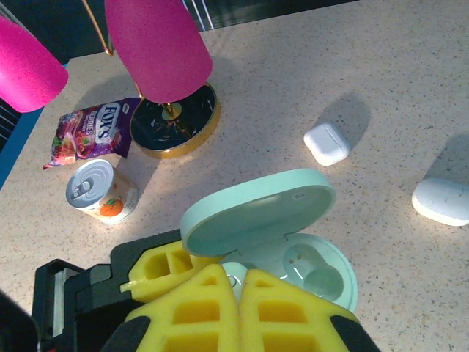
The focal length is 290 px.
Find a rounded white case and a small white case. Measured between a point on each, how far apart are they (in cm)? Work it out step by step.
Rounded white case: at (441, 200), depth: about 28.6 cm
Small white case: at (326, 143), depth: about 35.9 cm
Offset across the image: about 11.4 cm
Depth offset = 35.9 - 28.6 = 7.3 cm
Distance = sqrt(offset across the image^2 + depth offset^2) = sqrt(11.4^2 + 7.3^2) = 13.5 cm
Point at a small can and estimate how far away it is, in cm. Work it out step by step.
Position in the image: (99, 191)
Edge pixels: (75, 171), (127, 216)
Apparent size = sqrt((127 - 75)^2 + (216 - 171)^2) = 69 px
True size: about 9.6 cm
Distance = focal length * true size / apparent size = 290 * 9.6 / 69 = 40.3 cm
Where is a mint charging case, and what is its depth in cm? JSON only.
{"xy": [322, 275], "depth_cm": 11.1}
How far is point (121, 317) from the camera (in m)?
0.116
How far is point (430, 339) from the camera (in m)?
0.258
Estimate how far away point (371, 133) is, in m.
0.372
